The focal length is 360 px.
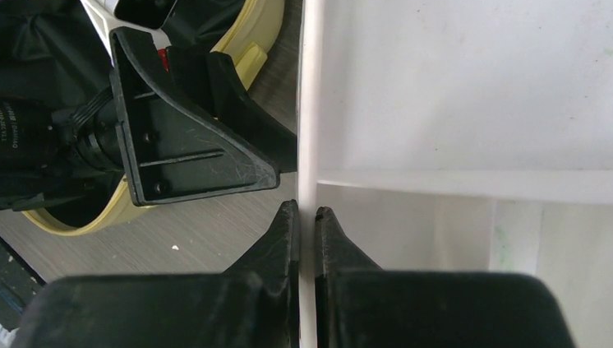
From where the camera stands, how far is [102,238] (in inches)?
20.74

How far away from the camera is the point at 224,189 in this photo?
0.20 metres

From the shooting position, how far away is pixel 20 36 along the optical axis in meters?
0.54

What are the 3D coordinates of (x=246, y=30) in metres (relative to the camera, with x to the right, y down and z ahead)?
(-0.056, -0.134, 0.333)

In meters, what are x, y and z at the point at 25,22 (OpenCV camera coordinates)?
(-0.412, -0.222, 0.528)

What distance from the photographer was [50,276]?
55.7cm

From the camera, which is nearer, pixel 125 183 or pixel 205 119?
pixel 205 119

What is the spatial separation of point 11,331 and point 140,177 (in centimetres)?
58.6

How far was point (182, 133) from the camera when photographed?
0.20 meters

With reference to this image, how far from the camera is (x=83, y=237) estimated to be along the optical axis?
537 millimetres

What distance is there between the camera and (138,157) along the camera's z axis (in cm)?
20.2

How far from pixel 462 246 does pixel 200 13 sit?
1.332ft

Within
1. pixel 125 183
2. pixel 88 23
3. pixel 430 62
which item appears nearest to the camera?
pixel 430 62

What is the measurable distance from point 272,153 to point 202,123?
2.76 inches

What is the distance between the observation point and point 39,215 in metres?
0.42

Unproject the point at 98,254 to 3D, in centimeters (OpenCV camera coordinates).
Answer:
(-30.5, 11.8, 52.9)

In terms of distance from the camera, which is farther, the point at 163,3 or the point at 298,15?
the point at 298,15

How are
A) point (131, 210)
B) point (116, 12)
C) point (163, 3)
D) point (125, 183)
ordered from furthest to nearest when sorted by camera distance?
point (131, 210), point (125, 183), point (163, 3), point (116, 12)

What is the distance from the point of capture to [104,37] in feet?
0.73

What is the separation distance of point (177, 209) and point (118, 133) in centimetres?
29.8

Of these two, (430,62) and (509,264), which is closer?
(430,62)

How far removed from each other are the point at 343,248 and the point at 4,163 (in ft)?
0.76

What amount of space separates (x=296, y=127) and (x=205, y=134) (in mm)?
238
